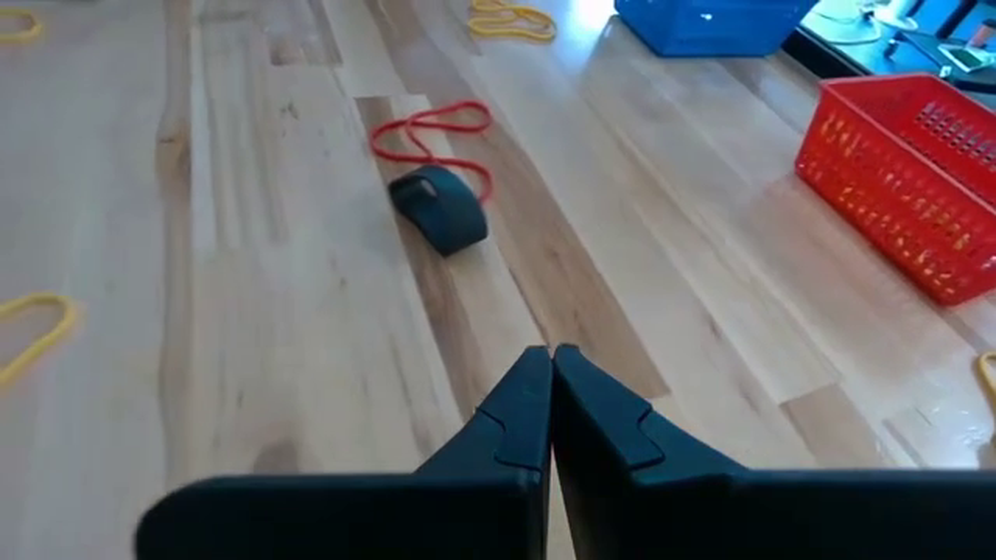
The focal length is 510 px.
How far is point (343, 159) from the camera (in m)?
0.269
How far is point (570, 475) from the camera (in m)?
0.083
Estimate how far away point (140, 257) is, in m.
0.207
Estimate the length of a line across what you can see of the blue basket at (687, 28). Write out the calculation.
True span: about 14.0 cm
Edges: (632, 28), (794, 28)
Apparent span = 794 - 632 = 162 px
